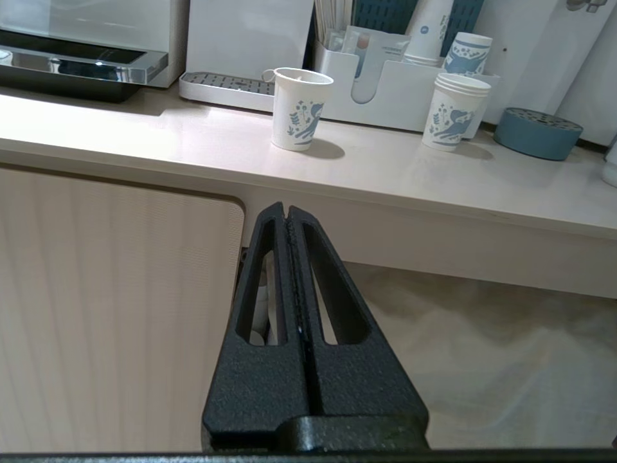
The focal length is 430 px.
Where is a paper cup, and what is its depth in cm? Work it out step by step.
Location: (464, 62)
Edges: (449, 49), (486, 60)
Size in the image = √((486 - 449)² + (60 - 49)²) = 39 px
Real size ≈ 5.6 cm
Distance = focal length × real size / size in the image = 430 × 5.6 / 39 = 61.7 cm
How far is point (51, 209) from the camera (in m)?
0.503
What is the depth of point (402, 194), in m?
0.489
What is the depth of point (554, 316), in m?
0.789
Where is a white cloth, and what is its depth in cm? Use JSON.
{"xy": [510, 351], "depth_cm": 76.2}
